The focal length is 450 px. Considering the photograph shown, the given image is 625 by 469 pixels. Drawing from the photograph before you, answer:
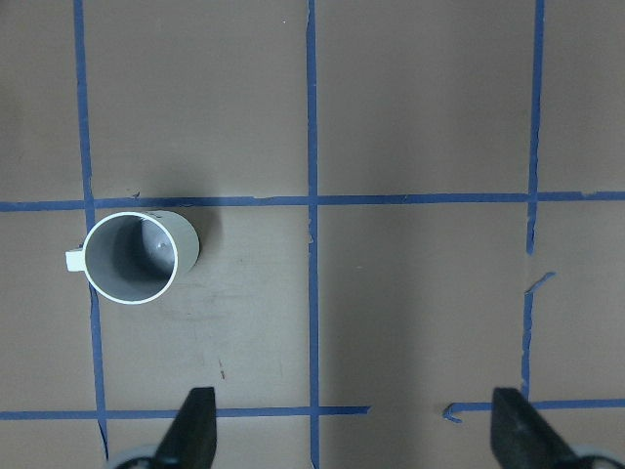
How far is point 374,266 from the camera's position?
0.496 metres

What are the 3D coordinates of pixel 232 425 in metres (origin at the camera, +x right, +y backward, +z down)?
(-0.093, -0.512, 0.214)

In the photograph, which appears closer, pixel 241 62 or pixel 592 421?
pixel 241 62

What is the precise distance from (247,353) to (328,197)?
19.4 cm

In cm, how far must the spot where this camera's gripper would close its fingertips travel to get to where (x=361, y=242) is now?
33.9

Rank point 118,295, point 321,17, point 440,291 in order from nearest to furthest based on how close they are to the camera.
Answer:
point 118,295 → point 321,17 → point 440,291

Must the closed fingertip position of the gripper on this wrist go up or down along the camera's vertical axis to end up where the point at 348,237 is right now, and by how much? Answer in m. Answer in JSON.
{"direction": "up", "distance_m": 0.056}

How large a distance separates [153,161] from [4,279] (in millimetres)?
210

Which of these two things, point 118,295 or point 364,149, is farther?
point 364,149

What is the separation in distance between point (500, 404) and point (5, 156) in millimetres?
530

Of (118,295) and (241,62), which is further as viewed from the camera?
(241,62)

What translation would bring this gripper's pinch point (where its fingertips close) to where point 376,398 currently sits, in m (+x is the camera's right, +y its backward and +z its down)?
(0.057, -0.351, 0.125)

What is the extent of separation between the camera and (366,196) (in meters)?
0.489

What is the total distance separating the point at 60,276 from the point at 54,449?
0.659ft

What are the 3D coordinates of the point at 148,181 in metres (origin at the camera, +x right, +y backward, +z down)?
(-0.177, -0.483, -0.059)

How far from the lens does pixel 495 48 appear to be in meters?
0.475

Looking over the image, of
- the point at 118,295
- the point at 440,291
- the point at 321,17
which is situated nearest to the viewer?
the point at 118,295

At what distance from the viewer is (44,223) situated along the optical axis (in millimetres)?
486

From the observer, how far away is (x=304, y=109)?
1.568 feet

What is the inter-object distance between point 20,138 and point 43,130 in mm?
25

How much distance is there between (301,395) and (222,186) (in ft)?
0.815

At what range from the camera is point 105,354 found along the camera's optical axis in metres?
0.502

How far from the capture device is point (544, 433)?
0.380 ft

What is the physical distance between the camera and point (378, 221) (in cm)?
49.1

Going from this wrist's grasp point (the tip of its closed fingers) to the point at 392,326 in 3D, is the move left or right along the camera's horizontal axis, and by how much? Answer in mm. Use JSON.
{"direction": "right", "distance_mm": 73}

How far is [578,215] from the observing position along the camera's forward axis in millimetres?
494

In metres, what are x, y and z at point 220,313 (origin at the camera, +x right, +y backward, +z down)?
(-0.105, -0.499, 0.085)
